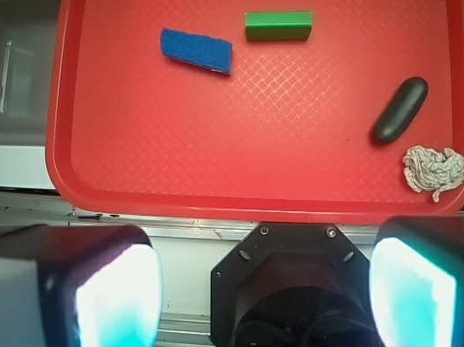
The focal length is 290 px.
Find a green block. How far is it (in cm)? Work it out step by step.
Location: (278, 26)
Endpoints: (245, 25), (312, 25)
Span in the image = 312 - 245 = 67 px
Real span ~ 6.1 cm
Depth = focal length * real span / span in the image = 290 * 6.1 / 67 = 26.4 cm
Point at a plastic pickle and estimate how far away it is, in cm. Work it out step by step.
Location: (400, 110)
Endpoints: (379, 143), (422, 78)
Span in the image = sqrt((422 - 379)**2 + (143 - 78)**2) = 78 px
Real span ~ 7.1 cm
Depth = focal length * real span / span in the image = 290 * 7.1 / 78 = 26.4 cm
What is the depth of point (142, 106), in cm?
28.4
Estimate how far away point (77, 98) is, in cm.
28.5
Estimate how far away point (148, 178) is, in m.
0.279
